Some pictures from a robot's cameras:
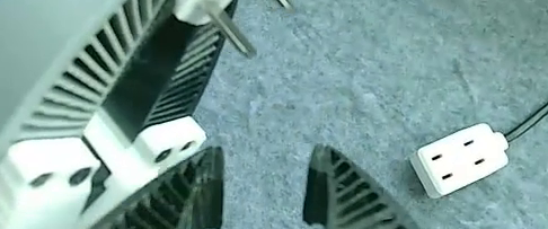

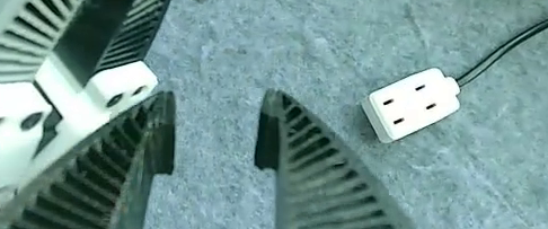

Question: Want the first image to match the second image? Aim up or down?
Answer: down

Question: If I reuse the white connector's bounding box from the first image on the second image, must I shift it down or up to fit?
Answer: up

